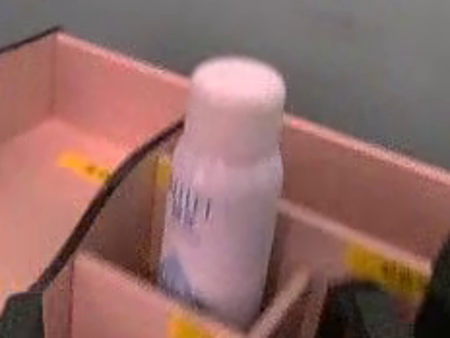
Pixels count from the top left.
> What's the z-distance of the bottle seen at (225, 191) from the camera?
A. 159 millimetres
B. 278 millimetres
B.
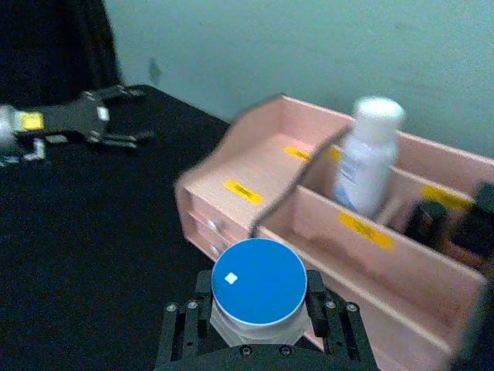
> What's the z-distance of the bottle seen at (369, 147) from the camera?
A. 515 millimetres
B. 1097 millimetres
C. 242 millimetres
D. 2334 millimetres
C.
